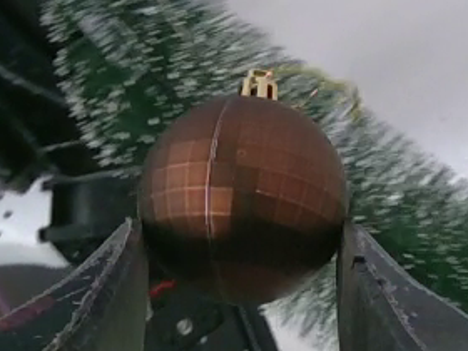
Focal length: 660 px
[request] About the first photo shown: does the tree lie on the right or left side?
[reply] Left
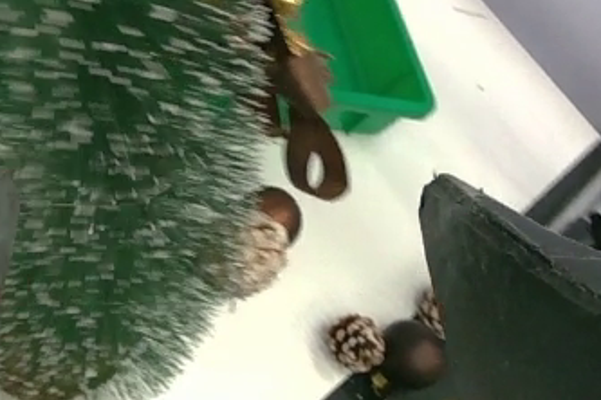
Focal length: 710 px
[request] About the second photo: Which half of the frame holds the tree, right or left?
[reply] Left
